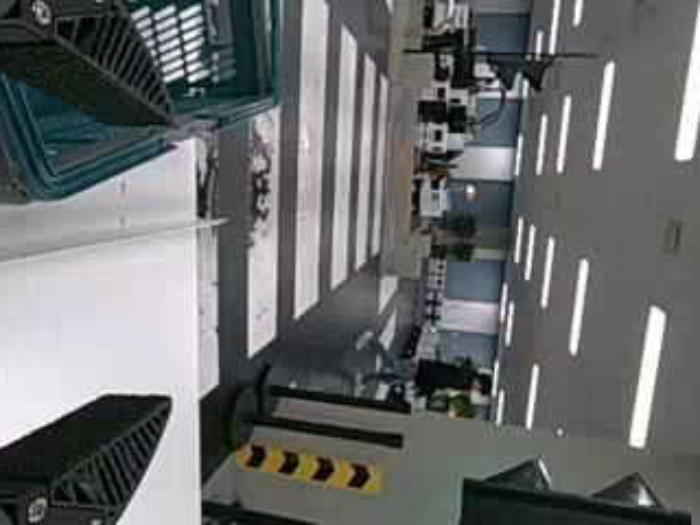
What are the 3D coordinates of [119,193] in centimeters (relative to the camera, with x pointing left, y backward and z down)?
(23.4, -47.8, -7.0)

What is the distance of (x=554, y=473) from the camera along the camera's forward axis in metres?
2.49

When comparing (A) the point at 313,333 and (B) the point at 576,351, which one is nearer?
(A) the point at 313,333

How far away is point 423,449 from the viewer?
2.67 meters

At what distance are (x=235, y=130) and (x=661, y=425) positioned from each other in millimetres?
3662

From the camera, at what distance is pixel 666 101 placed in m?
3.99

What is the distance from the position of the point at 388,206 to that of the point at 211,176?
16.101ft

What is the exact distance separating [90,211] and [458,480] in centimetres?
241.9

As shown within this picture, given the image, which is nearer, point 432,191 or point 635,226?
point 635,226

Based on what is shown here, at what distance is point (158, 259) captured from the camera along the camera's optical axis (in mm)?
548

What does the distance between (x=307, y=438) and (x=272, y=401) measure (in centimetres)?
41.5

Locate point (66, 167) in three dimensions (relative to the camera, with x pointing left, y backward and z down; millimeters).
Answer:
(135, -224, -45)

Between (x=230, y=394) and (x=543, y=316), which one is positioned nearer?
(x=230, y=394)

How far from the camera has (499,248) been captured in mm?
11331

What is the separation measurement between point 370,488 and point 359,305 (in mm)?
3193

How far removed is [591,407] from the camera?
17.189 ft

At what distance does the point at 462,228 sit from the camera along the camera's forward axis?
11637 mm

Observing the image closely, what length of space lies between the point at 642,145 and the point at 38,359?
204.51 inches

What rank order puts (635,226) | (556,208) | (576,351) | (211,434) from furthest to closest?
1. (556,208)
2. (576,351)
3. (635,226)
4. (211,434)

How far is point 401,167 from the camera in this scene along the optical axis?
7.08 metres

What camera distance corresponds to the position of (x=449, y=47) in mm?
8061

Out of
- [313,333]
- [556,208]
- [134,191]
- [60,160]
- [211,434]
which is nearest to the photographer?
[60,160]

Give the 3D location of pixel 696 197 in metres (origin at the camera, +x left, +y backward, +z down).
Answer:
(-2.459, -3.331, -0.459)
